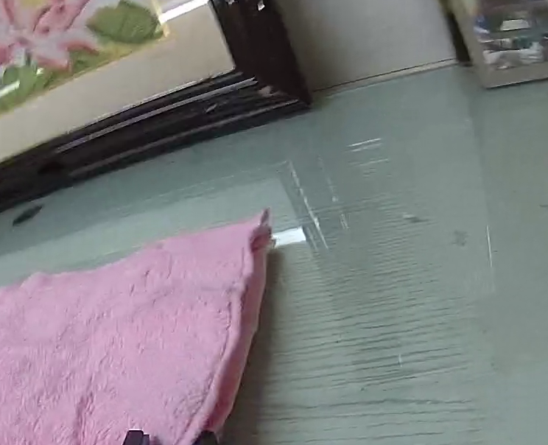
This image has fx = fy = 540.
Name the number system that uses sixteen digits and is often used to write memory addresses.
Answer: Hexadecimal
How far into the scene is pixel x=392, y=413, counting from the camera? Round it.
Answer: 6 in
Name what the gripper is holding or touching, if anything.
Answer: A pink towel
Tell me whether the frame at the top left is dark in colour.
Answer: Yes, the frame at the top left is dark.
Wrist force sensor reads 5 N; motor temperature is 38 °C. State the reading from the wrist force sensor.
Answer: The wrist force sensor reads 5 N.
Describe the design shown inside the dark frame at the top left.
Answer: Pink flower with green leaves
